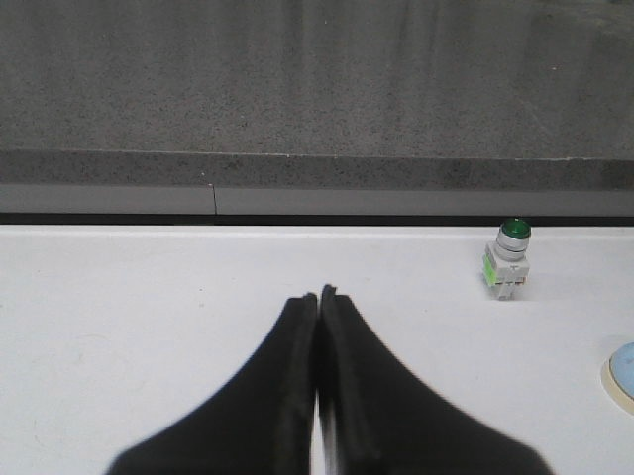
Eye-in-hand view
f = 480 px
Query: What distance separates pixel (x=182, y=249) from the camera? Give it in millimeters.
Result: approximately 517 millimeters
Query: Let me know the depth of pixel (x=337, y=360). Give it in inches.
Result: approximately 3.4 inches
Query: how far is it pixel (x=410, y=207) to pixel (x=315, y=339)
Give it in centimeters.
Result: approximately 45.9 centimeters
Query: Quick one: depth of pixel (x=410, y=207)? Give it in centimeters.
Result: approximately 55.0 centimeters
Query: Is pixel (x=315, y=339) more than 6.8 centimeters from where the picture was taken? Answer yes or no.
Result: yes
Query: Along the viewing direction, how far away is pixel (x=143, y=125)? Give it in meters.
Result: approximately 0.527 meters
